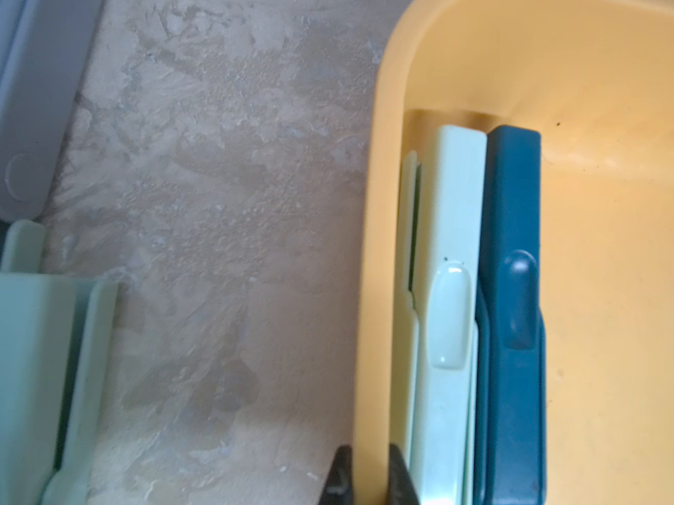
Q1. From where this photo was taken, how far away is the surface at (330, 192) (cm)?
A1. Maybe 15.9cm.

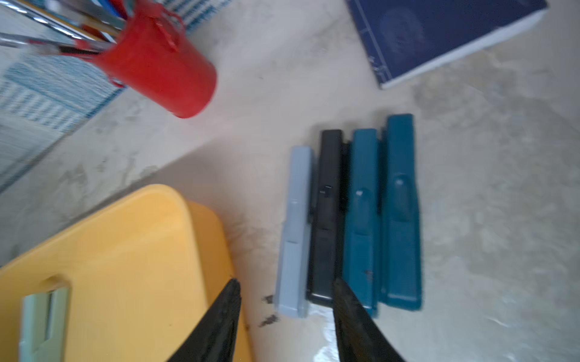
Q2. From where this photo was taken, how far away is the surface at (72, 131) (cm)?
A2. Maybe 41.0cm.

